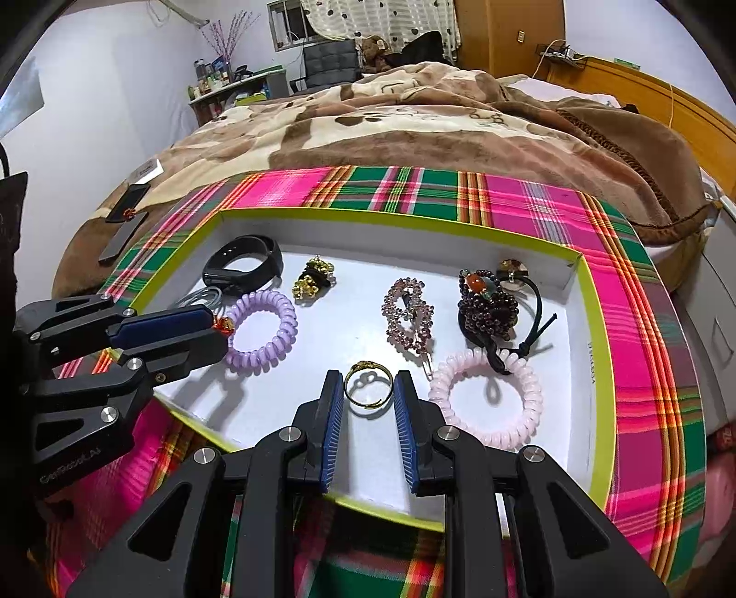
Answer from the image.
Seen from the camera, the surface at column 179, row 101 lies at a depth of 1398 millimeters.
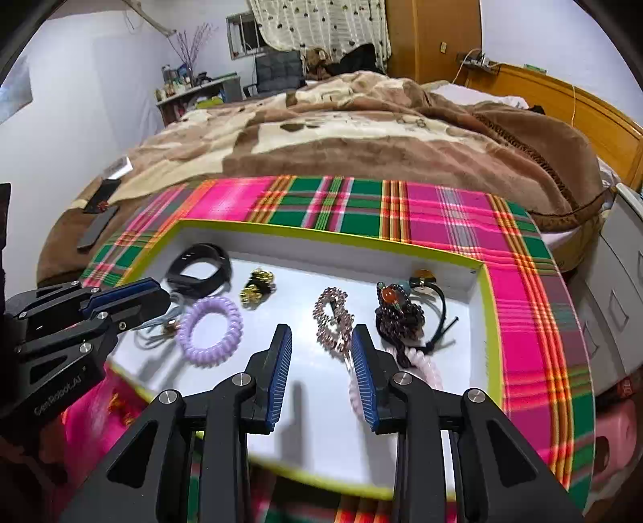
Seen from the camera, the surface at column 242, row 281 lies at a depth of 199 millimeters.
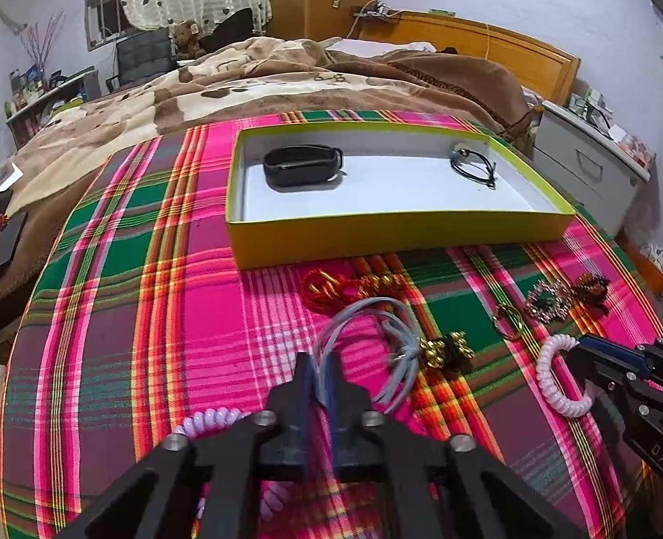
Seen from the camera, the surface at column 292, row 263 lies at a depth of 168 millimeters.
